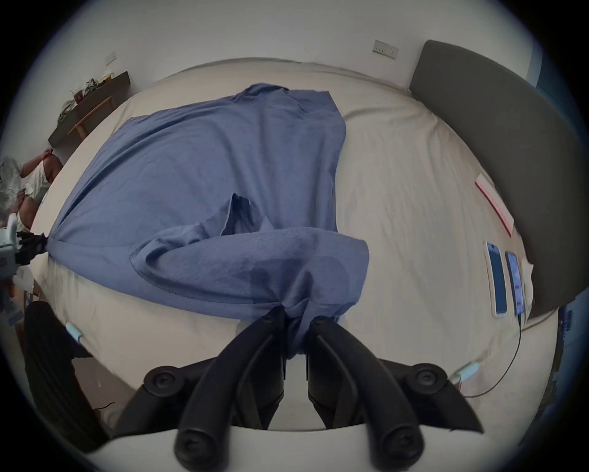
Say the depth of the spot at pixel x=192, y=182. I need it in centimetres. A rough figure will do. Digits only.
20

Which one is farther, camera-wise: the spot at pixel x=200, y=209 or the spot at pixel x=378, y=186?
spot at pixel x=378, y=186

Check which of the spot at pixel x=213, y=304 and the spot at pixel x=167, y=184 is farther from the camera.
spot at pixel x=167, y=184

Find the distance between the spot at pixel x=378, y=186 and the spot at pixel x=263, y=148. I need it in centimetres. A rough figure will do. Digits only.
18

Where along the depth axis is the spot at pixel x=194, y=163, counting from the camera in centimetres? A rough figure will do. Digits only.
22

